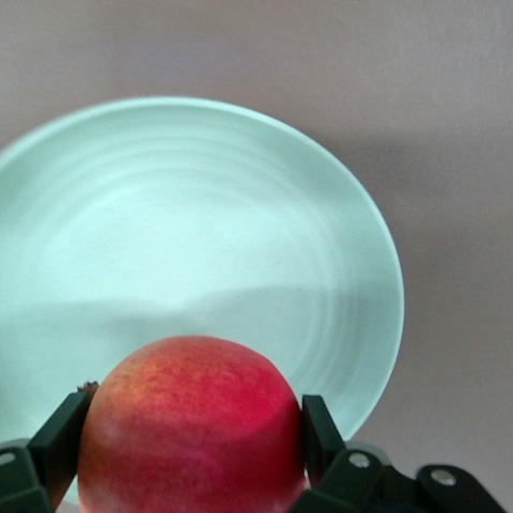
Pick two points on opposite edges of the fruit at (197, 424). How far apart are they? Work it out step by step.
Real span ~ 7.0 cm
Opposite edges: (84, 424), (300, 424)
Span in the image = 300 - 84 = 216 px
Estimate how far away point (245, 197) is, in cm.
19.9
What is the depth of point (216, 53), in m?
0.184
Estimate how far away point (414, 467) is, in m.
0.272
